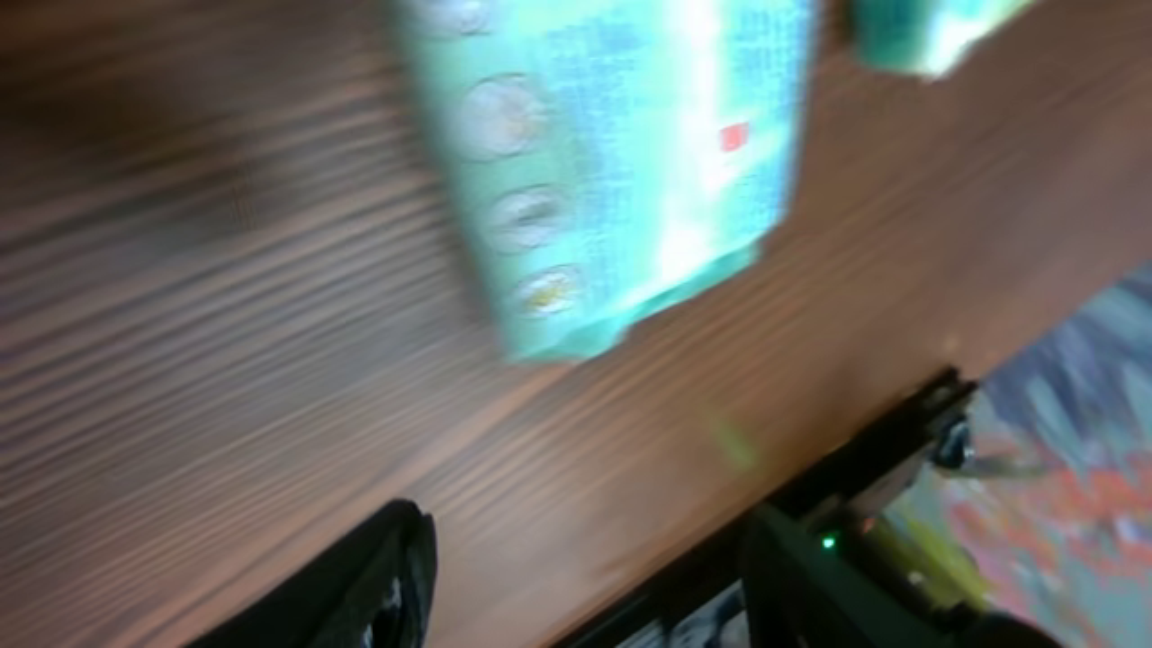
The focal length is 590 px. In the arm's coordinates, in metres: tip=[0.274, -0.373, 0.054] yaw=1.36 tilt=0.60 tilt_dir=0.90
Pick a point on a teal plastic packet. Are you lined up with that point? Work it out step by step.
Teal plastic packet: at (614, 107)
Where the gripper would land if it went straight down: (436, 322)
Offset right in the image: about 0.029 m
Offset up in the image: about 0.053 m
Image right, in the arm's axes = (cos(yaw), sin(yaw)) = (cos(1.36), sin(1.36)) = (0.209, 0.978)
Image up, in the arm's axes = (-sin(yaw), cos(yaw)) = (-0.978, 0.209)
Move = offset right * image right + offset up * image up = 0.029 * (0.209, 0.978) + 0.053 * (-0.978, 0.209) = (-0.046, 0.039) m
Goal = tip + move = (0.274, -0.373) + (-0.046, 0.039) = (0.228, -0.334) m
Length of the move = sqrt((-0.046)^2 + 0.039^2) = 0.060 m
Lined up (within 0.02 m)? 0.060 >= 0.02, so no
